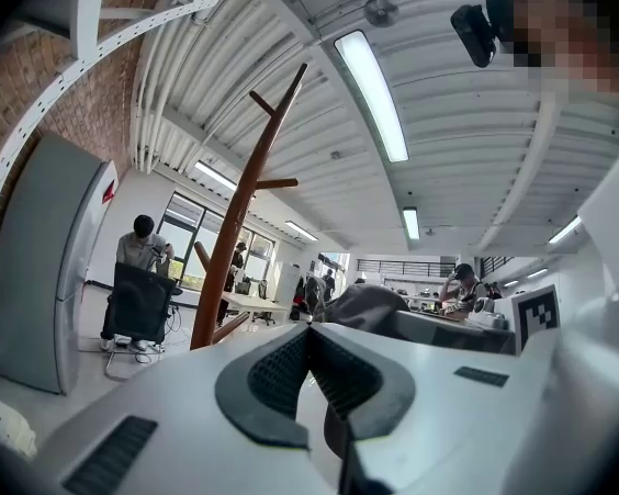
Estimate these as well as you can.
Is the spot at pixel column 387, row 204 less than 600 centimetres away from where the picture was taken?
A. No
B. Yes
B. Yes
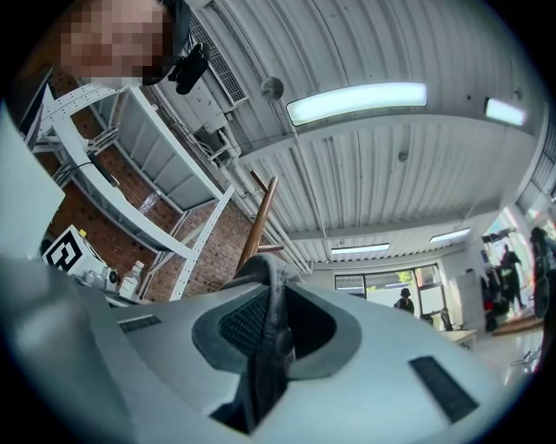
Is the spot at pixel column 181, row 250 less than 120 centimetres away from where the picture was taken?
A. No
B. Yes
B. Yes
